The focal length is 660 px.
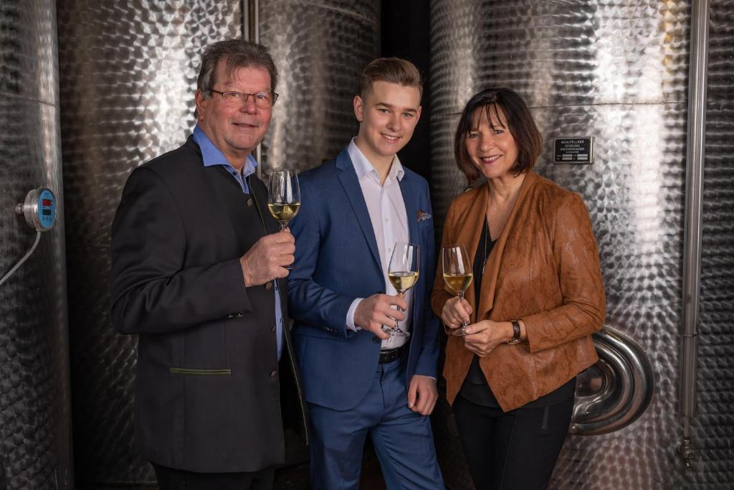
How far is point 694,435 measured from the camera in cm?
294

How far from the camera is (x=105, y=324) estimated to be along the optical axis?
11.0ft

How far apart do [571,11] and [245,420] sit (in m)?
2.22

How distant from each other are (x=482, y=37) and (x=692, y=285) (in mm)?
1464

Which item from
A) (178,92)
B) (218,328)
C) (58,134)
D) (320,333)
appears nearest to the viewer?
(218,328)

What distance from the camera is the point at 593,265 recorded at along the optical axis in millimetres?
2094

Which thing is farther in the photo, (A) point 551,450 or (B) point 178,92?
(B) point 178,92

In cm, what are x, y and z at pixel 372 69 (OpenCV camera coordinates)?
(2, -62, 232)

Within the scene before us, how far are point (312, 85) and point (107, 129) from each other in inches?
42.3

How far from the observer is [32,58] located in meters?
2.39

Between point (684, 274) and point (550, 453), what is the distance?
122 centimetres

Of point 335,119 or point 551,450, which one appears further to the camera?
point 335,119

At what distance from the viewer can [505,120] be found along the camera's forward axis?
2.19 m

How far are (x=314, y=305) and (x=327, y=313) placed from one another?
2.2 inches

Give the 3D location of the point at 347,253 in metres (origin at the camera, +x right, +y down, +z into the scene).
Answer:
(-0.07, 0.03, 2.26)

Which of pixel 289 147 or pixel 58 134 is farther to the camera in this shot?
pixel 289 147

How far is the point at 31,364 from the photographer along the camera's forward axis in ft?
7.97

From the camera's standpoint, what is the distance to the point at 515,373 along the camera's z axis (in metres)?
2.07

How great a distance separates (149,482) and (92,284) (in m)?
1.08

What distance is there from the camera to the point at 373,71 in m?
2.32

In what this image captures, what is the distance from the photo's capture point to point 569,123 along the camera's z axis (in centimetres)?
294

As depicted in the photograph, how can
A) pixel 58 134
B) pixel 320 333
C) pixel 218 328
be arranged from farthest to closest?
pixel 58 134, pixel 320 333, pixel 218 328

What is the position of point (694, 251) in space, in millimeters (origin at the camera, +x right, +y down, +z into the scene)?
(1406, 28, 2830)
